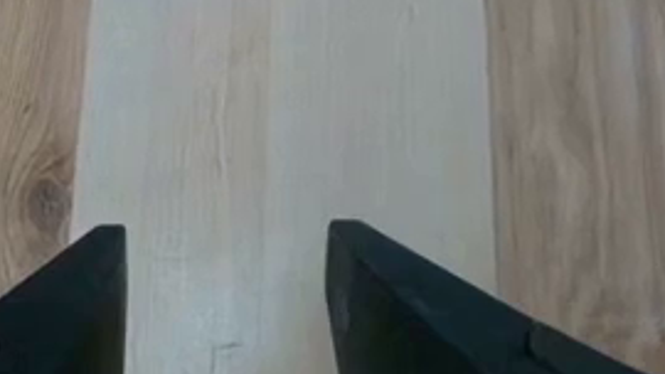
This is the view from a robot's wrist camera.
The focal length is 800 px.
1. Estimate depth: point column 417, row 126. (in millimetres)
164
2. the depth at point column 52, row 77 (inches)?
7.1
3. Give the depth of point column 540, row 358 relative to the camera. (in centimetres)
7.4
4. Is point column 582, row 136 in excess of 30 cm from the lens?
Nope
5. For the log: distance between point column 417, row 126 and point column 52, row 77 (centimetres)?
8.4
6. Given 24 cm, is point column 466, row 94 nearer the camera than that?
Yep
